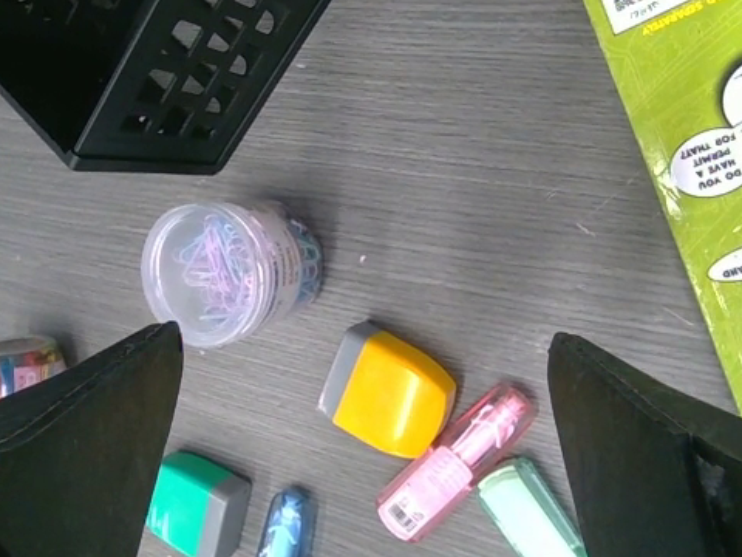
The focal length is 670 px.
Query: In the image, which direction should the green eraser at (x=203, y=491) be nudged to increase its distance from the yellow eraser at (x=390, y=389), right or left?
Result: Left.
Query: Ranking the objects by how close they appear to the image's bottom edge, closest first, does the yellow eraser at (x=390, y=389) rank above the green eraser at (x=203, y=491)?
Result: No.
Query: Panning a tight window horizontally from the green eraser at (x=203, y=491) toward the yellow eraser at (x=390, y=389): is that a pan to the left or right?
Result: Right.
